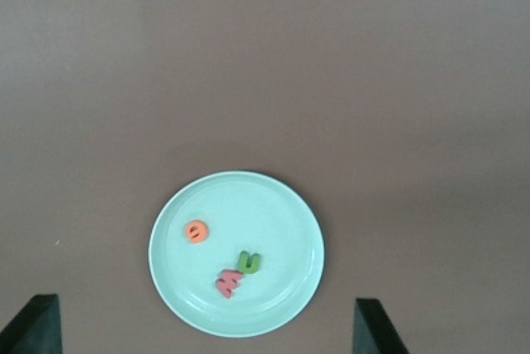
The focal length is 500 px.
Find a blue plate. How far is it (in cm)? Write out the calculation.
Position in the image: (250, 212)
Edges: (148, 254), (323, 254)
Size in the image = 323 - 148 = 175 px
Real size: about 19.7 cm
Distance from the camera = focal length * real size / size in the image = 500 * 19.7 / 175 = 56.3 cm
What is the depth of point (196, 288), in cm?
59.0
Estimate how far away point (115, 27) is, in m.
0.557
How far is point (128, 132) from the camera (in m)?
0.573
